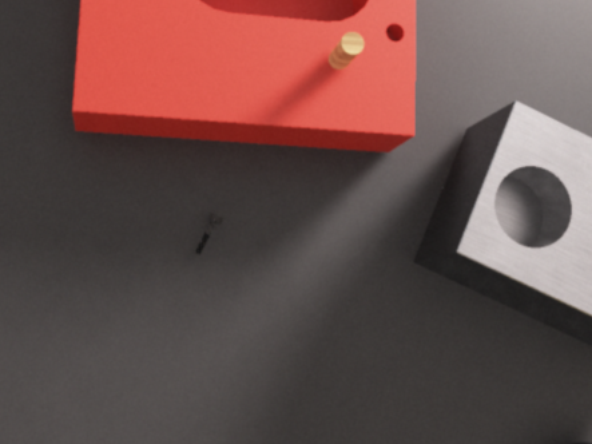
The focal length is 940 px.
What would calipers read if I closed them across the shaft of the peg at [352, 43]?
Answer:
about 1.0 cm
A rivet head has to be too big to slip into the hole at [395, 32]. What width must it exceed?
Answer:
about 0.9 cm
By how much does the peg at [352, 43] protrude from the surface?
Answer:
about 2.6 cm
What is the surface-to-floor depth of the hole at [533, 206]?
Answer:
about 3.0 cm
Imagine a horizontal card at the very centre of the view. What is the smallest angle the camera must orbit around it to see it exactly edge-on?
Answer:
about 77 deg
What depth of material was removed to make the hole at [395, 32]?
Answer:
about 1.4 cm
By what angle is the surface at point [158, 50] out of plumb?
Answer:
about 90 deg
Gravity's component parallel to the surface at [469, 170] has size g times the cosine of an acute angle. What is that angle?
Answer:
about 0 deg
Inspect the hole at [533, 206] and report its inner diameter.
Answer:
about 3.8 cm
